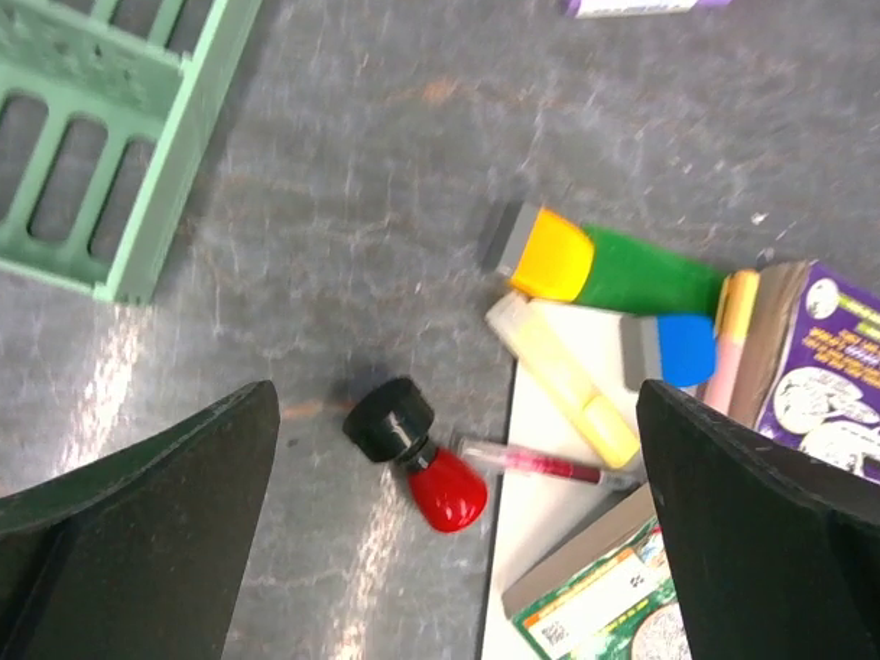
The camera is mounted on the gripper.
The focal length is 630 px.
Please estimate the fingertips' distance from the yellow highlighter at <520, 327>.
roughly 7.2 inches

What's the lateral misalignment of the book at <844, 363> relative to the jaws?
Probably 9.1 inches right.

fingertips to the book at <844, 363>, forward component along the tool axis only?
That'd be 5.2 inches.

